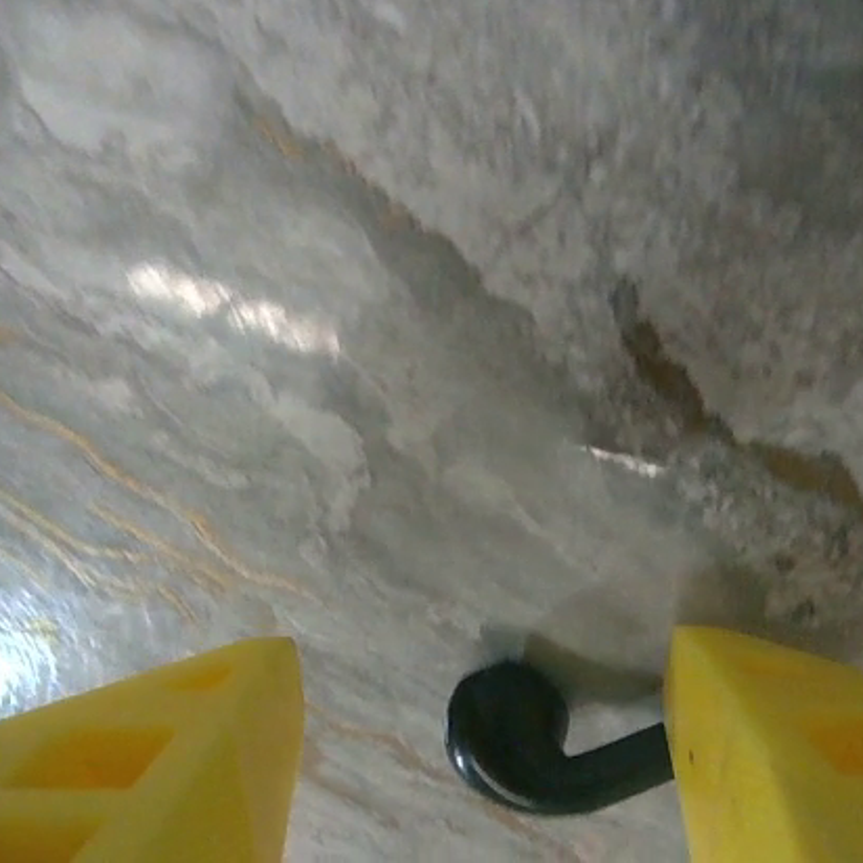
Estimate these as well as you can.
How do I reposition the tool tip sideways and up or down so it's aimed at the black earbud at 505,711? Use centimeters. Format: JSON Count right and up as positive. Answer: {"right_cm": 0.3, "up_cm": -0.9}
